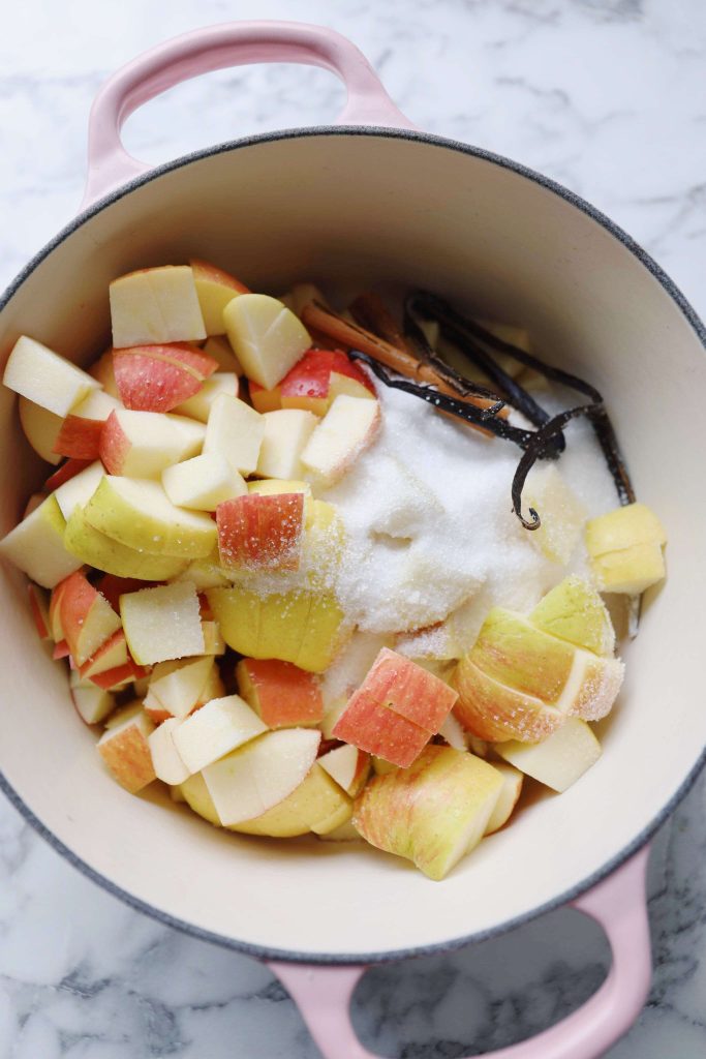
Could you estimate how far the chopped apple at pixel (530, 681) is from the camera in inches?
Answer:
19.8 inches.
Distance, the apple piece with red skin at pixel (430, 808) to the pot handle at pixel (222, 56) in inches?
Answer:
10.1 inches.
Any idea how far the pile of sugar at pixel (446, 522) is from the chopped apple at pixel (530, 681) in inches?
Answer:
2.4 inches.
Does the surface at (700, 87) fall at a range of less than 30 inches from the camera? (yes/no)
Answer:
Yes.
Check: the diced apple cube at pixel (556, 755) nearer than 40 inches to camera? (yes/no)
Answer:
Yes.
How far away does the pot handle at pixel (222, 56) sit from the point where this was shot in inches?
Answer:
19.3 inches.
